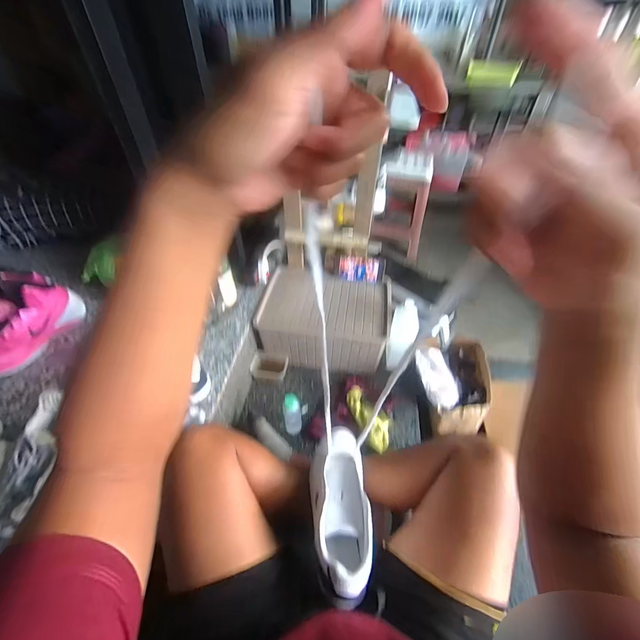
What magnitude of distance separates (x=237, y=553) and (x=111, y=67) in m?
0.817

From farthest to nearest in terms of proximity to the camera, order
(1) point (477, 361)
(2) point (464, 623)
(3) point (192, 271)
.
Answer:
1. (1) point (477, 361)
2. (2) point (464, 623)
3. (3) point (192, 271)

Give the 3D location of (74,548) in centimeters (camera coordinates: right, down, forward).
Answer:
(-15.5, 14.4, 19.5)

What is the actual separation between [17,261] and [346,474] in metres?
1.399

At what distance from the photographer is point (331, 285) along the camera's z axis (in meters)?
1.016

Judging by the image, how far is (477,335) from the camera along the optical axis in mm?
1137

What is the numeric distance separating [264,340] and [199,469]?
0.443 metres

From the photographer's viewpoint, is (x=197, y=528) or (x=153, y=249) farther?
(x=197, y=528)

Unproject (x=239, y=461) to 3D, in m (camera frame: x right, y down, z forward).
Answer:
(-0.149, 0.260, 0.569)

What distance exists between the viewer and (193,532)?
1.601 feet

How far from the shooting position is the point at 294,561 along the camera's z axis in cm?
51.9

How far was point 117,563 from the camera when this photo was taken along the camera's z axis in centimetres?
20.9

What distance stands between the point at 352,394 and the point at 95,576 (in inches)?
28.20

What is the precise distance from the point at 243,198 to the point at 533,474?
1.098 feet

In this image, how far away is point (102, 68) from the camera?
1.635 ft

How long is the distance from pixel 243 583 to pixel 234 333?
0.539 metres

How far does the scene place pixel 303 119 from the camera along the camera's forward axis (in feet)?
0.520

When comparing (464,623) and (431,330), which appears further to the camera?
(431,330)

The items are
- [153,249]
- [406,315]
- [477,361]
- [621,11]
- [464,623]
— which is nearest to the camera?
[153,249]

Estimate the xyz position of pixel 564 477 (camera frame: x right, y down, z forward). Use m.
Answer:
(0.207, 0.133, 0.261)

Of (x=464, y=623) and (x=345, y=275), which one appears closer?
(x=464, y=623)

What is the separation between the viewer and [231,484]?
1.777ft

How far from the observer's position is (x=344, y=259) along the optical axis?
996mm
